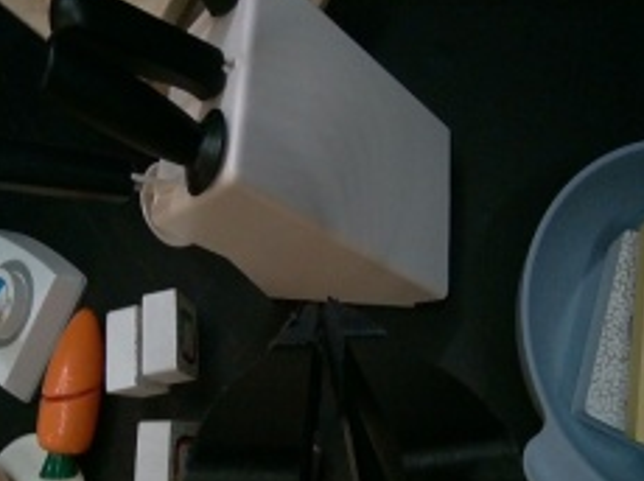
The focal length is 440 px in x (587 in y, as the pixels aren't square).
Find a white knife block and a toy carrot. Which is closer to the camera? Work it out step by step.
White knife block: pixel (334, 180), depth: about 19.3 cm
Toy carrot: pixel (71, 392), depth: about 29.7 cm
Comparison: 19.3 < 29.7
Answer: white knife block
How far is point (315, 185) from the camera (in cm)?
18.4
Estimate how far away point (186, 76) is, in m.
0.162
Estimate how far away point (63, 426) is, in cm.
29.3
